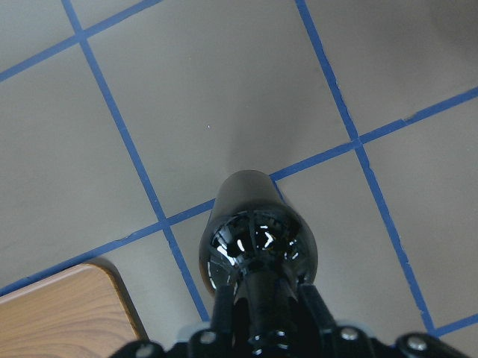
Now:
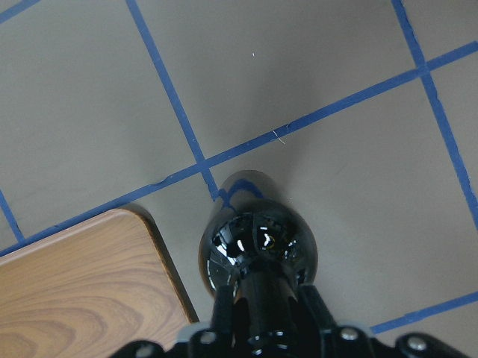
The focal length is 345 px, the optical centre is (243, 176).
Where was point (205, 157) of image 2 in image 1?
[166, 216]
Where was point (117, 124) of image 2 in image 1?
[86, 185]
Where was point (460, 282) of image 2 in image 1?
[394, 329]
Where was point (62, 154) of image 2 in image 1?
[34, 211]
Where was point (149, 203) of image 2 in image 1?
[114, 257]
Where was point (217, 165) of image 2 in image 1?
[177, 224]
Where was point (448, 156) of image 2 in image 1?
[380, 217]
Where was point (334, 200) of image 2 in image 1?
hidden
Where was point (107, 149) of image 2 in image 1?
[76, 208]
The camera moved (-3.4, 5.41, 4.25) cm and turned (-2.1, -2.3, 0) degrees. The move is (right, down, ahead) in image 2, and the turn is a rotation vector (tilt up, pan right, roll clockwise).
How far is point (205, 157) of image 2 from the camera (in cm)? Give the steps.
Same point in image 1: (166, 216)
Lens distortion: small
Without the rotation = (166, 216) rotated by (2.1, 2.3, 0) degrees = (181, 203)
Disparity in y = 203 - 157 = 46 px
Pixels from centre = 203 - 176 = 27 px
Depth = (focal length * move down - pixels from centre * move ahead) / disparity = (345 * 5.41 - 27 * 4.25) / 46 = (1866.45 - 114.75) / 46 = 1751.7 / 46 = 38.1 cm
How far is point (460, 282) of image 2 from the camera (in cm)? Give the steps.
Same point in image 1: (394, 329)
Lens distortion: small
Without the rotation = (394, 329) rotated by (2.1, 2.3, 0) degrees = (408, 317)
Disparity in x = 408 - 460 = -52 px
Pixels from centre = 408 - 243 = 165 px
Depth = (focal length * move right - pixels from centre * move ahead) / disparity = (345 * (-3.4) - 165 * 4.25) / (-52) = (-1173 - 701.25) / (-52) = -1874.25 / (-52) = 36.0 cm
